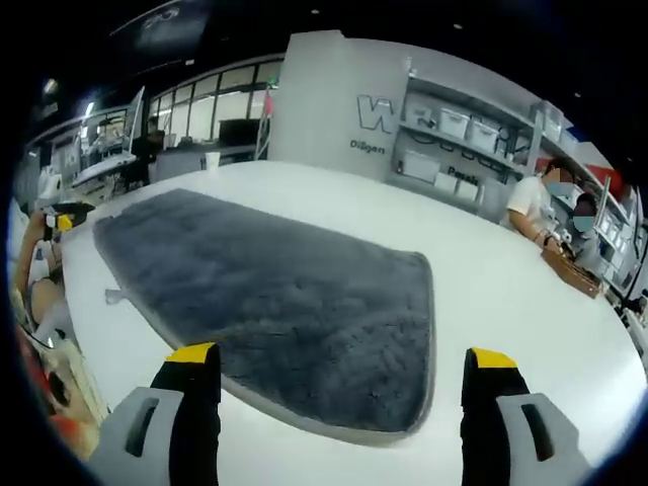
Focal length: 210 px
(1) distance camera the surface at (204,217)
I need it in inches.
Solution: 15.0 in
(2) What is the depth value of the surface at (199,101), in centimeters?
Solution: 315.1 cm
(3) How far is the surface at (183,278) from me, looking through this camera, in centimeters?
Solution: 22.3 cm
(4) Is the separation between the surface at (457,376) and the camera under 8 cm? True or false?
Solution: false
